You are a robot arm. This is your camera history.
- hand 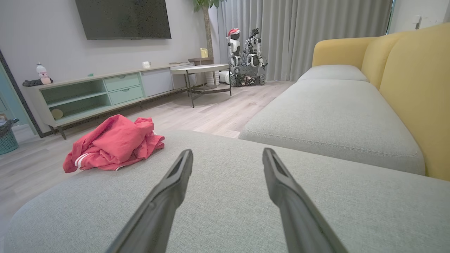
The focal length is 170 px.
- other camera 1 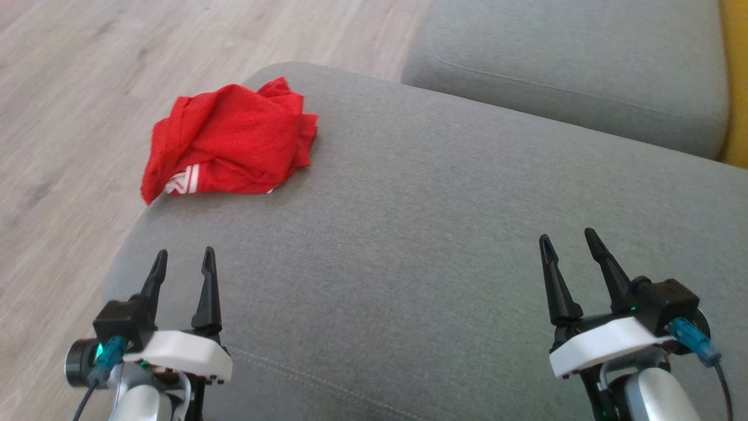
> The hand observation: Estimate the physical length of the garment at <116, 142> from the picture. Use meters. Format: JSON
{"value_m": 0.25}
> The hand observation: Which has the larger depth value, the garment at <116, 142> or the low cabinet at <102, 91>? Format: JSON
{"value": "low cabinet"}
